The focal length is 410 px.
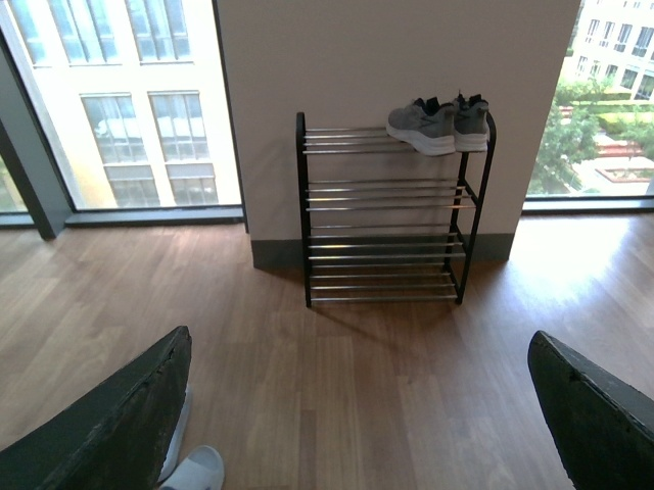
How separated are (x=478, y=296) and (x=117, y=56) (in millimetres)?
1514

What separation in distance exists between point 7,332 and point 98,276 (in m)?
0.30

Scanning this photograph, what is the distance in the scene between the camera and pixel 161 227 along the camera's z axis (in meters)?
1.67

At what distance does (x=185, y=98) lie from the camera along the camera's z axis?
61.16 inches

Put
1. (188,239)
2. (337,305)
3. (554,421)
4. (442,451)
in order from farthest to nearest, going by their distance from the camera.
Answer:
1. (188,239)
2. (337,305)
3. (442,451)
4. (554,421)

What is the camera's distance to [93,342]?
112.1cm

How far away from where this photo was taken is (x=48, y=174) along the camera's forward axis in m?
1.65

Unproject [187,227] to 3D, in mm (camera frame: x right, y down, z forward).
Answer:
(-572, -93, 1663)

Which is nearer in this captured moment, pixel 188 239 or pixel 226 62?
pixel 226 62

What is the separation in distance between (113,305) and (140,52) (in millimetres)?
913

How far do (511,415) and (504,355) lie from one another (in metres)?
0.18

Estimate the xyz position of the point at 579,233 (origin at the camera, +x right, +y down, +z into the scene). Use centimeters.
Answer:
(97.9, -6.5, 156.5)

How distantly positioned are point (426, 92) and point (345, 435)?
875 mm

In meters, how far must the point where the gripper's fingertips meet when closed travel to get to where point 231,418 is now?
0.91

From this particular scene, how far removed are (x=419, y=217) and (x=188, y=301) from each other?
771 mm

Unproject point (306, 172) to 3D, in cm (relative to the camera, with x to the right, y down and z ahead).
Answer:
(-5.7, -20.9, 109.4)

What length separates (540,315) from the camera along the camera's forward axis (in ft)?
3.83

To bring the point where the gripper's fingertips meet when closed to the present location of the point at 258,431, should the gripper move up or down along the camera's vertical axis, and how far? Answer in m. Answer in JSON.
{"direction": "down", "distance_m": 0.372}

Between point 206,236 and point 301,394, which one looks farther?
point 206,236

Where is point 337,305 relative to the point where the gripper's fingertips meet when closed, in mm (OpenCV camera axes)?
(23, 145, 1119)

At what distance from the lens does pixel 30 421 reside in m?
0.92

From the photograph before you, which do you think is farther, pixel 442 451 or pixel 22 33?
pixel 22 33

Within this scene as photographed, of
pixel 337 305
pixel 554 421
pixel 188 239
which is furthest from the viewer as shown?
pixel 188 239

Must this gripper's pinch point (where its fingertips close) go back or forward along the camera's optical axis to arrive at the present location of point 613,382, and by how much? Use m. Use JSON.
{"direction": "back", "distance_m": 0.021}

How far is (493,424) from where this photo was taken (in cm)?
88.4

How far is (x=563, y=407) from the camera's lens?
0.283ft

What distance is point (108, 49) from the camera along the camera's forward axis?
1.46 meters
